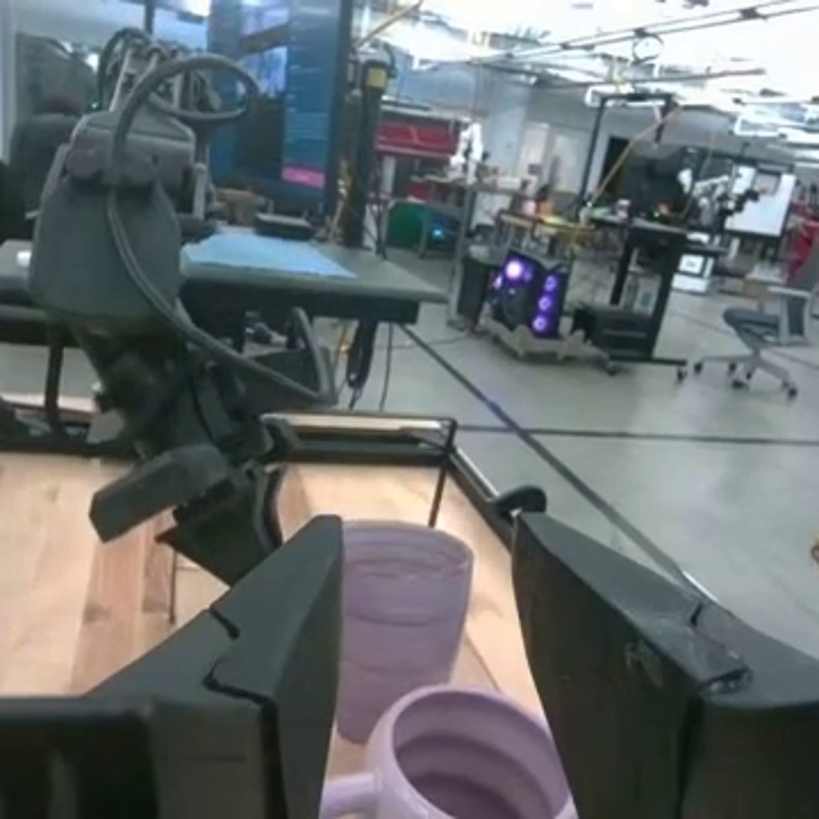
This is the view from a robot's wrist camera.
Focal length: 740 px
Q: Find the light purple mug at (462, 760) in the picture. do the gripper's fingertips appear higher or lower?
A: higher
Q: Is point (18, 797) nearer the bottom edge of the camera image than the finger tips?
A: yes
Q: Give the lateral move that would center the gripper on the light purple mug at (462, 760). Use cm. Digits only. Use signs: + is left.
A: -3.5
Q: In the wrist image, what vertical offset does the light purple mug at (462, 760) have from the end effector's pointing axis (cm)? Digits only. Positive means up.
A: -19.9
